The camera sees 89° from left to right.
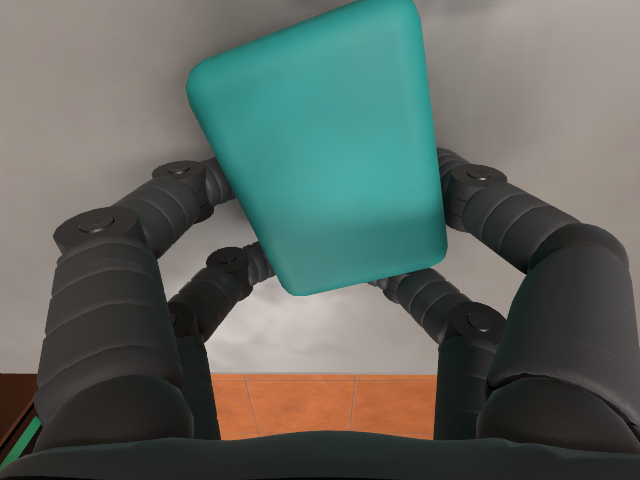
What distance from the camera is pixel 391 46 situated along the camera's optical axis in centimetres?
7.2

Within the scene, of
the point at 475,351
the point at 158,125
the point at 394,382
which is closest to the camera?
the point at 475,351

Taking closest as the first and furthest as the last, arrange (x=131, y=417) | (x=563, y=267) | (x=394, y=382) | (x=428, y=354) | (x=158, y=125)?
(x=131, y=417), (x=563, y=267), (x=158, y=125), (x=428, y=354), (x=394, y=382)

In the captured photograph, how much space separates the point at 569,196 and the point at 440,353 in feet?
0.309

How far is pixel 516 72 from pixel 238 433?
250.3cm

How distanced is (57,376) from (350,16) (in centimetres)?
8.4

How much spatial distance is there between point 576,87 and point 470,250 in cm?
7.3

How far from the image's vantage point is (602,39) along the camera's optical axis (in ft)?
0.345

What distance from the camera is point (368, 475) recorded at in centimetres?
3.0

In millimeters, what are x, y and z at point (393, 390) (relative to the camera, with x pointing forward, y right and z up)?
(1843, 414, -848)

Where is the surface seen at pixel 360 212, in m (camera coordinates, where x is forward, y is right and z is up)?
(0.095, 0.012, 0.008)

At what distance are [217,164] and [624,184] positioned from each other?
161mm

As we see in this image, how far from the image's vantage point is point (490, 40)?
0.105 meters

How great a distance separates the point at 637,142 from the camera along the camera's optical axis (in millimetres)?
124

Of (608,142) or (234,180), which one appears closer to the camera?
(234,180)

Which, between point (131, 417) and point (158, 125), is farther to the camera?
point (158, 125)

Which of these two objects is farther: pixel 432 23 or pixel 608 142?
pixel 608 142

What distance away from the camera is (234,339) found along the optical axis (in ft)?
0.632

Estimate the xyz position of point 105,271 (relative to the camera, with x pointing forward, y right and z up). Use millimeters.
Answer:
(61, -40, -6)

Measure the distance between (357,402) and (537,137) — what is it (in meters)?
2.055

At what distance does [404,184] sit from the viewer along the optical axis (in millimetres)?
90

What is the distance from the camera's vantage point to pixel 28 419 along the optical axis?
147.8cm

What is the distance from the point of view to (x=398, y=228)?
9.8cm
